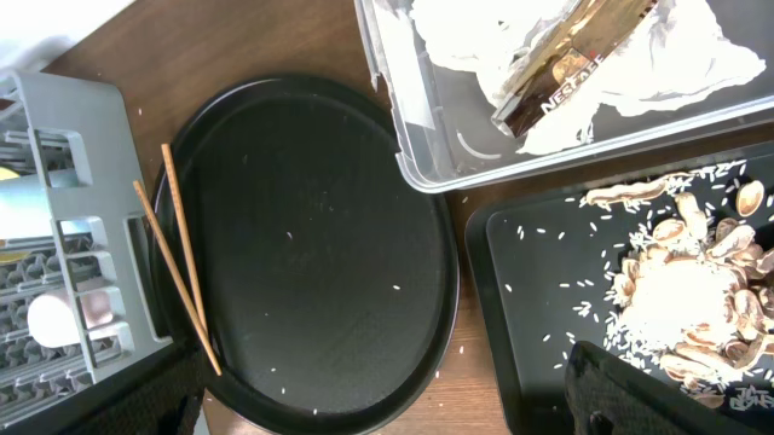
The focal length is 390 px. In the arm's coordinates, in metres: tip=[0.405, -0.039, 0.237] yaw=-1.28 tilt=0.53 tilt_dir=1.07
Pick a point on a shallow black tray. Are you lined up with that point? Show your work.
Shallow black tray: pixel (533, 264)
Spot straight below the gripper: (497, 243)
Gap right in the picture ~ 0.028 m
Gap up in the picture ~ -0.016 m
Picture right, in the arm's axes = (cos(yaw), sin(yaw)) = (cos(-1.28), sin(-1.28)) = (0.287, -0.958)
Picture up, in the arm's axes = (-sin(yaw), cos(yaw)) = (0.958, 0.287)
Move = gap right * picture right + gap up * picture up = 0.028 * (0.287, -0.958) + (-0.016) * (0.958, 0.287) = (-0.007, -0.031) m
New position = tip + move = (0.405, -0.039) + (-0.007, -0.031) = (0.398, -0.070) m
Distance to move = sqrt((-0.007)**2 + (-0.031)**2) = 0.032 m
Lined up (within 0.02 m)? 0.032 >= 0.02, so no
